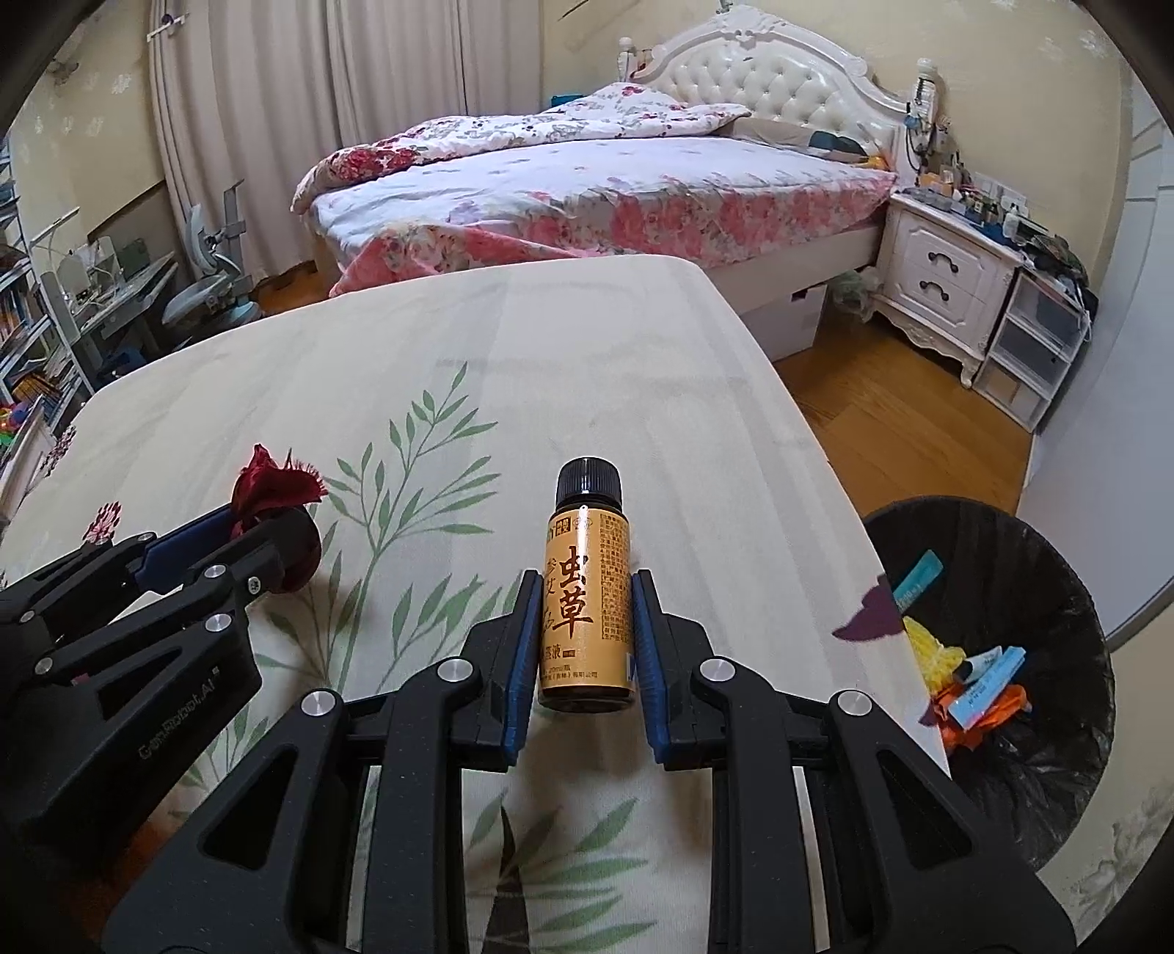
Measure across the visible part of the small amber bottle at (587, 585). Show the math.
Physical size ~ 2.2 cm
Edges: (544, 585), (631, 585)
Size in pixels = 631 - 544 = 87 px
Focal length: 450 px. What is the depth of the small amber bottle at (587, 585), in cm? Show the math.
Distance = focal length * physical size / size in pixels = 450 * 2.2 / 87 = 11.4 cm
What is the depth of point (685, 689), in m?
0.075
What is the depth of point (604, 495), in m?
0.128
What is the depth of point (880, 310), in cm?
137.8
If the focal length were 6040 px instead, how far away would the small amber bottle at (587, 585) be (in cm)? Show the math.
Distance = focal length * physical size / size in pixels = 6040 * 2.2 / 87 = 152.7 cm
